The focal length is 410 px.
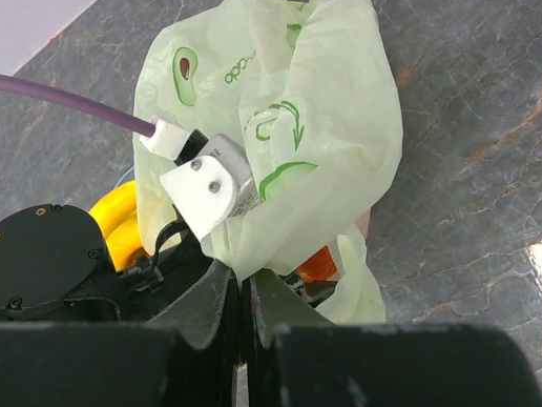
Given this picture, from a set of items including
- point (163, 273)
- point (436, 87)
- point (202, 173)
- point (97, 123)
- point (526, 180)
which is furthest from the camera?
point (97, 123)

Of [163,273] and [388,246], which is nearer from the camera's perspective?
[163,273]

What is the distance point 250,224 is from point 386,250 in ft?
0.997

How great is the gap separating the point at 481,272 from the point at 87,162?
0.536 metres

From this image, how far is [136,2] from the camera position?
570 millimetres

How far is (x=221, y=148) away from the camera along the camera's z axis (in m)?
0.200

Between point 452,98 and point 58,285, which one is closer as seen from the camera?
point 58,285

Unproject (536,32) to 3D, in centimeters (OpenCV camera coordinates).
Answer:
(21.9, -14.2, 34.6)

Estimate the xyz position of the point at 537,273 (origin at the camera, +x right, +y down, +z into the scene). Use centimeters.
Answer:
(21.4, 5.6, 34.2)

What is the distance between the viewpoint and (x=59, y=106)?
64.8 cm

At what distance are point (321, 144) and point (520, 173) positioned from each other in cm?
28.0

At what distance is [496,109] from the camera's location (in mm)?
358

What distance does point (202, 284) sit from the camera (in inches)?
3.95

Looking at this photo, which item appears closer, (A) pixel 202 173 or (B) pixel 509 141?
(A) pixel 202 173

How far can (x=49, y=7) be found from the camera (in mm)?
605

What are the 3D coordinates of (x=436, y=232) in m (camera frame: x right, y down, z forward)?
(0.148, 0.026, 0.378)

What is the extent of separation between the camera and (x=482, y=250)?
361 mm

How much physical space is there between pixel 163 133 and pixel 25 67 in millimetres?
665

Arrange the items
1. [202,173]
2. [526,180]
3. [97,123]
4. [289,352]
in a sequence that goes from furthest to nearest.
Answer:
[97,123] → [526,180] → [202,173] → [289,352]

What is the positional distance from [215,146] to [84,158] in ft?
1.601

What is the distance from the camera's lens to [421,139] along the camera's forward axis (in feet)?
1.265

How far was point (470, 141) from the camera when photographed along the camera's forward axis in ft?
1.203

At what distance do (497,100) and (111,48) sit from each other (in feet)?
1.675
